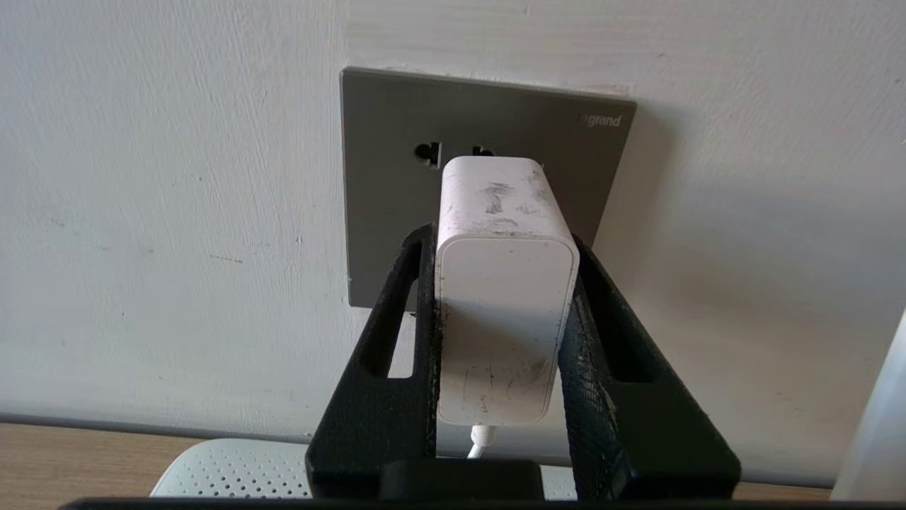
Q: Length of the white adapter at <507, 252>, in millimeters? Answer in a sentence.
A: The longest visible dimension of the white adapter at <507, 252> is 69 mm.
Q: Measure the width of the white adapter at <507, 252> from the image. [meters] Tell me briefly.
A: For the white adapter at <507, 252>, the width is 0.028 m.
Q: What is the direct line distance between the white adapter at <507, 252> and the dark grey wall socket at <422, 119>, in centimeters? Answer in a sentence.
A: The vector from the white adapter at <507, 252> to the dark grey wall socket at <422, 119> has a length of 6.7 cm.
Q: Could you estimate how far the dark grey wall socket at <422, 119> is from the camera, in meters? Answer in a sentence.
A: In camera coordinates, the dark grey wall socket at <422, 119> has a depth of 0.139 m.
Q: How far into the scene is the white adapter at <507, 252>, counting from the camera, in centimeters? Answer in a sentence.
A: The white adapter at <507, 252> lies at roughly 9.0 cm from the camera.
